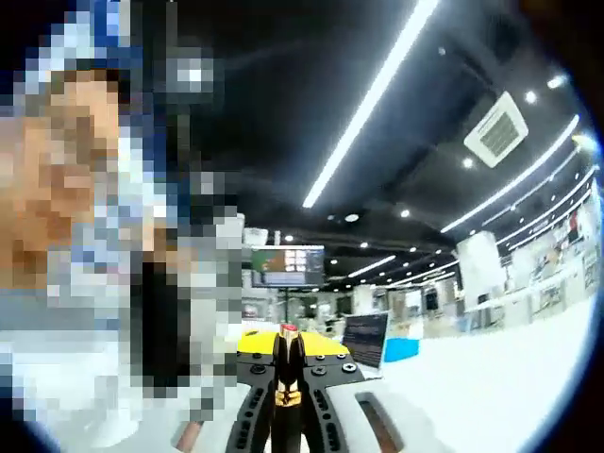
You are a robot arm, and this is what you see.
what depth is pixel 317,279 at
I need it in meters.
The range from the camera to pixel 317,279 is 1.6 m.
